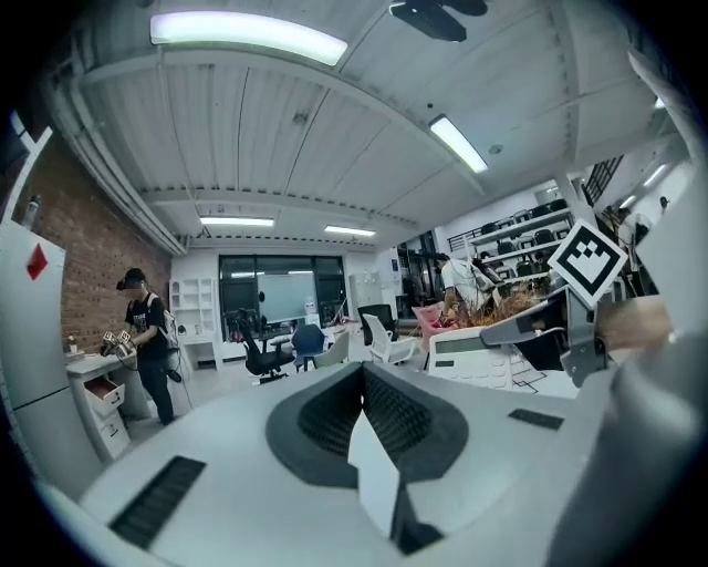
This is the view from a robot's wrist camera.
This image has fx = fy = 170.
Q1. From this vantage point, how far off is point <241, 374>? I need it in feet. Return JSON.
A1. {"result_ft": 7.7}

Q2. Point <402, 214> is less than 20 feet from camera, true? Return JSON.
A2. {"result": true}

Q3. Which has the lower depth value, point <288, 319> or point <335, 207>? Return JSON.
A3. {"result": "point <335, 207>"}

Q4. Find the real distance, not the image one, between point <331, 250> and point <241, 374>. I need it in feet. Return JSON.
A4. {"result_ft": 12.0}

Q5. Which is nearer to the camera, would you say: point <412, 342> or point <395, 218>? Return JSON.
A5. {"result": "point <412, 342>"}

Q6. Find the depth of point <331, 250>. I need it in feet. Return JSON.
A6. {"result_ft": 15.4}

